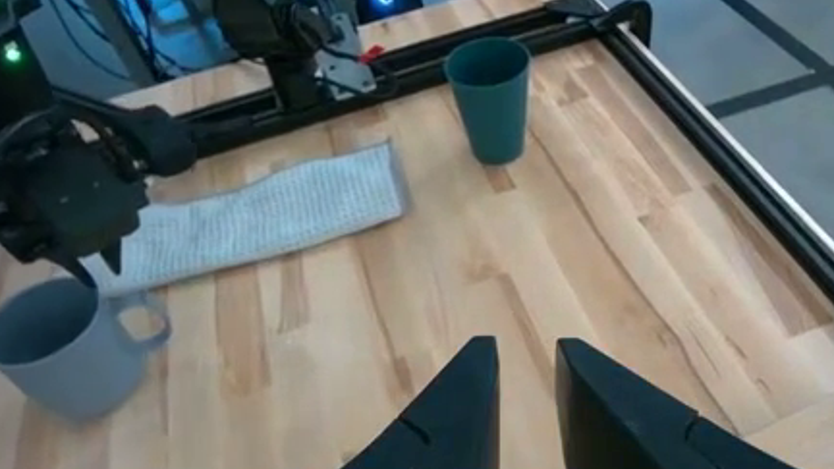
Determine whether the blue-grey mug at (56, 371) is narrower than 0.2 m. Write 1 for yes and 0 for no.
1
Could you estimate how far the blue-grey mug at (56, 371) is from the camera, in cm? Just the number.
46.1
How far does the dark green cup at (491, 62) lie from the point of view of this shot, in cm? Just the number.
61.5
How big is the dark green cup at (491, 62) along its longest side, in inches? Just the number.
4.8
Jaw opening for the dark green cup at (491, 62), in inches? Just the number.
2.6
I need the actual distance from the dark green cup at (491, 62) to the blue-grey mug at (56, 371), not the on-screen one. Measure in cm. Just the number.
45.1
